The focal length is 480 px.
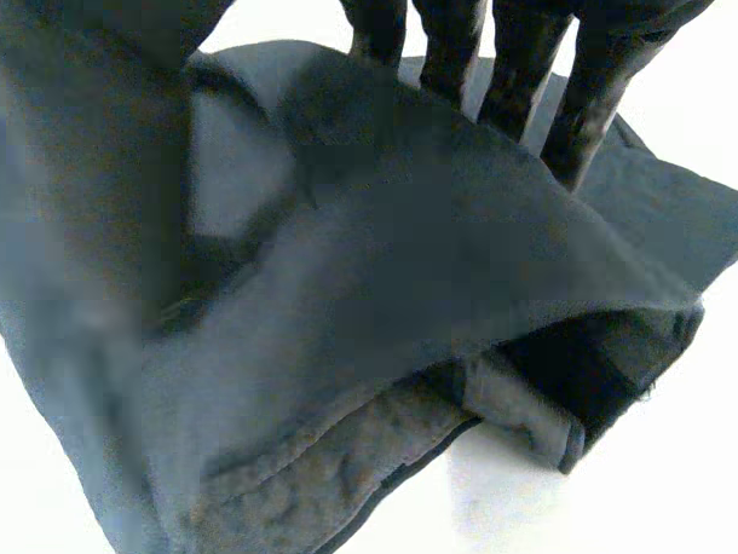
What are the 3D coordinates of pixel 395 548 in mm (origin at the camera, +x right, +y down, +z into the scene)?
(9, 88, 154)

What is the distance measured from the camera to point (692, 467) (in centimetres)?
16.6

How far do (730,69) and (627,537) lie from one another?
471mm

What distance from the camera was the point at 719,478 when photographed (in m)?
0.163

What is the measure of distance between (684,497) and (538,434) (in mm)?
50

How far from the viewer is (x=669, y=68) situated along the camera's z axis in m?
0.452

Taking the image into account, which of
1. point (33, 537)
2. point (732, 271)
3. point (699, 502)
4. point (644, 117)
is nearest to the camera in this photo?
point (699, 502)

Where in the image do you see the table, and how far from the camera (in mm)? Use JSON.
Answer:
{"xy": [664, 450], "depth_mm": 171}

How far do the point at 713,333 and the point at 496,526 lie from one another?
135mm

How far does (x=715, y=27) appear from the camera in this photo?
1.653ft

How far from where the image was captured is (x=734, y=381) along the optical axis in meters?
0.190

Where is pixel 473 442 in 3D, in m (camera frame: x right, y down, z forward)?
(0.039, 0.062, 0.178)

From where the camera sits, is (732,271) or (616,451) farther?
(732,271)

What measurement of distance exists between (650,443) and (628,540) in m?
0.038

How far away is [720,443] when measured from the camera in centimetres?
17.2

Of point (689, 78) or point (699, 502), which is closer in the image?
point (699, 502)

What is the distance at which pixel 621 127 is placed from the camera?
0.281 metres

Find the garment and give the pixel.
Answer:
(351, 330)

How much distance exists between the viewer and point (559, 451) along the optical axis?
0.167 metres
